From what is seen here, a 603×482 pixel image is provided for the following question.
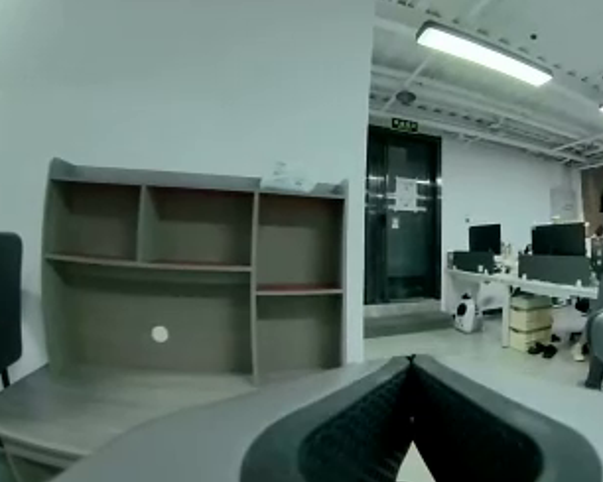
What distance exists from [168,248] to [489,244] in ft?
10.21

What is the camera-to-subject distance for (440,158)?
3536mm

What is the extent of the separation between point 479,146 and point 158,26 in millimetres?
4045

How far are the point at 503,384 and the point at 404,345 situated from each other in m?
3.18

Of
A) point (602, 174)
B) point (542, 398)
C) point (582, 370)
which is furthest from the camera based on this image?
point (602, 174)

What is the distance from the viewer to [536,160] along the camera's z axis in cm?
355.5

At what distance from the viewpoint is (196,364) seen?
3.114 ft

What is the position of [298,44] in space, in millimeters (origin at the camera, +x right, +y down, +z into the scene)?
(-48, -697, 958)

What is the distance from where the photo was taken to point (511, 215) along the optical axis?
3.55m

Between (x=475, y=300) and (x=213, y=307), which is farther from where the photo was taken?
(x=475, y=300)

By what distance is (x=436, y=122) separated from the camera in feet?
10.62

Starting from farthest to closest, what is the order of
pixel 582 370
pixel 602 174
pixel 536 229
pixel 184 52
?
pixel 602 174 > pixel 536 229 > pixel 582 370 > pixel 184 52

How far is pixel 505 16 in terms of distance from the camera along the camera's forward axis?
58.82 inches

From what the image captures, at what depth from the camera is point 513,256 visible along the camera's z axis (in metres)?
2.59

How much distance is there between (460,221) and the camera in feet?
11.60

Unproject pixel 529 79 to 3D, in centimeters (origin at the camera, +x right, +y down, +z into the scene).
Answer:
(164.9, -124.4, 159.5)

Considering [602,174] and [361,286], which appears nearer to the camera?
[361,286]

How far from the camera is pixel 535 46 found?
5.512 ft

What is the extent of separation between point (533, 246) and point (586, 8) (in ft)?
6.96

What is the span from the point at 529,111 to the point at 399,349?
10.334ft

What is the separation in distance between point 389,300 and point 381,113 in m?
2.34

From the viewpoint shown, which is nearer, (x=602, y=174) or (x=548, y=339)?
(x=548, y=339)

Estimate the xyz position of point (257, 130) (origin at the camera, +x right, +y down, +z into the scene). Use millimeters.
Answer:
(-154, -351, 954)
